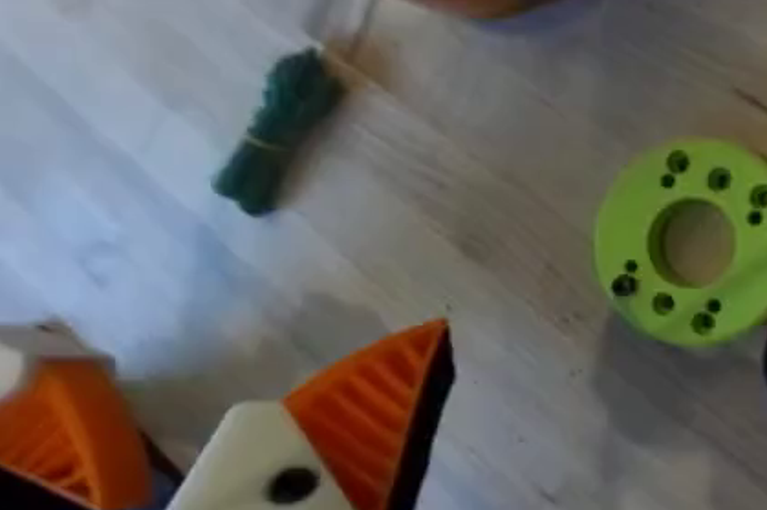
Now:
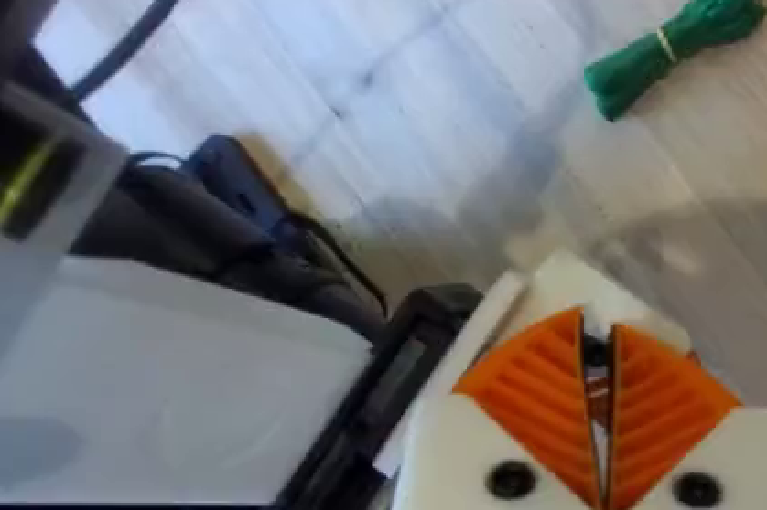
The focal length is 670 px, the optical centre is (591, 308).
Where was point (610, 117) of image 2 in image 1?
[253, 214]
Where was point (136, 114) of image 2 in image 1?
out of view
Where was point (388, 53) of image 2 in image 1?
[115, 220]
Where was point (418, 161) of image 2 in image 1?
[153, 300]
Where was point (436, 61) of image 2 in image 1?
[144, 213]
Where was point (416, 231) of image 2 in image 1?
[166, 359]
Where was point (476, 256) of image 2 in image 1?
[208, 367]
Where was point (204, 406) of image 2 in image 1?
out of view
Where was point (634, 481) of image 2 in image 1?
on the gripper
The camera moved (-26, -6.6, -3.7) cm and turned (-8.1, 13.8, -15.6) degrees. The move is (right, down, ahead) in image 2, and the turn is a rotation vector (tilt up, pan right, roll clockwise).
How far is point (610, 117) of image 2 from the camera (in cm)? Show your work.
Match in image 1: (253, 214)
Lens distortion: small
Without the rotation = (253, 214) rotated by (8.1, -13.8, 15.6) degrees = (61, -43)
Shift in x = 61 - 610 = -549 px
Pixels from centre = 61 - 591 = -530 px
Depth = (focal length × move right - pixels from centre × move ahead) / shift = (670 × (-26) - (-530) × (-3.7)) / (-549) = (-17420 - 1961) / (-549) = -19381 / (-549) = 35.3 cm
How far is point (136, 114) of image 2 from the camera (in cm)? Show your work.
Match in image 1: out of view, so can't triangulate
Estimated depth ≈ 40.7 cm
